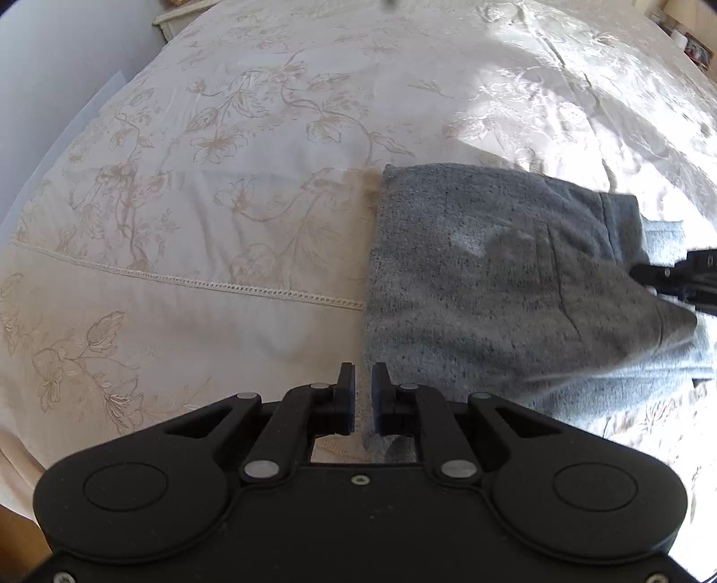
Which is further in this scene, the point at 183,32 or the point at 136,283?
the point at 183,32

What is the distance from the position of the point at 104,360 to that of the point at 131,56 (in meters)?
1.685

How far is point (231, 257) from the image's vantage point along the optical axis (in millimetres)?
286

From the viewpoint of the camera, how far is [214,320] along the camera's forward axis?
0.263 meters

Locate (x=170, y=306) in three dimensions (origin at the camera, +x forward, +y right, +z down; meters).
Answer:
(0.272, -0.178, 0.012)

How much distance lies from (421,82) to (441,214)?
0.857 feet

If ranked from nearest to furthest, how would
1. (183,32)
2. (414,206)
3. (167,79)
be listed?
(414,206) < (167,79) < (183,32)

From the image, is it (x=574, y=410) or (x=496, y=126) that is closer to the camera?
(x=574, y=410)

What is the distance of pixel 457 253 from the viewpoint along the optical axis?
22.6 cm

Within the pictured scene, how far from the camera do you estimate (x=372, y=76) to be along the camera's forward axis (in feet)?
1.280

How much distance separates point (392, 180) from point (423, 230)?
0.073 metres

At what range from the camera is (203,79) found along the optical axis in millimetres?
420

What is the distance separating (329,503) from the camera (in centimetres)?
5.1

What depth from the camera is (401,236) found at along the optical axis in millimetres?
245

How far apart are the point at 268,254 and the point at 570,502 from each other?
0.913 ft

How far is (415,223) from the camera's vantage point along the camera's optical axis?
245 millimetres

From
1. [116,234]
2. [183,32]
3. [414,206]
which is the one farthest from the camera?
[183,32]

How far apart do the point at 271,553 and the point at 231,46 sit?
2.362ft

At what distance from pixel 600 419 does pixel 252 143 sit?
0.441 meters

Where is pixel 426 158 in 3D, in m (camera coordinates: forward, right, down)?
(0.320, 0.066, -0.138)

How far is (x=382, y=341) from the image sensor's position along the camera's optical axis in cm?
20.5

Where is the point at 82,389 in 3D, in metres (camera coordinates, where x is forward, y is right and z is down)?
(0.244, -0.289, 0.099)

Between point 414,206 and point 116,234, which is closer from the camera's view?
point 414,206
